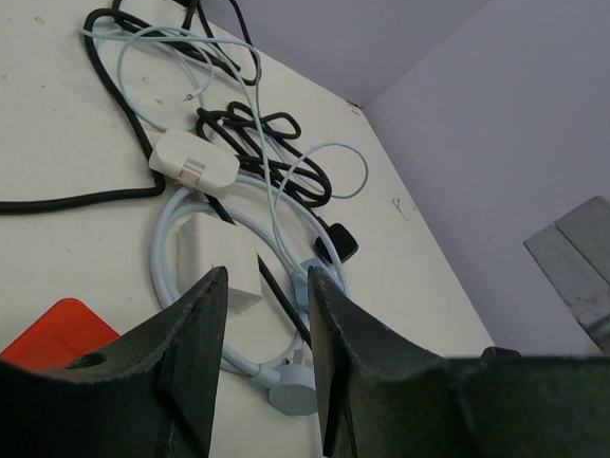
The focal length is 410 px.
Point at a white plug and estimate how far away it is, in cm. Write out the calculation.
Position in the image: (210, 241)
Endpoints: (178, 247), (258, 277)
Apparent size = sqrt((258 - 178)^2 + (277 - 247)^2) = 85 px
True size: about 6.0 cm
Distance from the camera = focal length * true size / apparent size = 410 * 6.0 / 85 = 28.9 cm
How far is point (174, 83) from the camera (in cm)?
41.1
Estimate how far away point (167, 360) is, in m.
0.075
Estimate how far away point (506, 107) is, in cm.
72.6
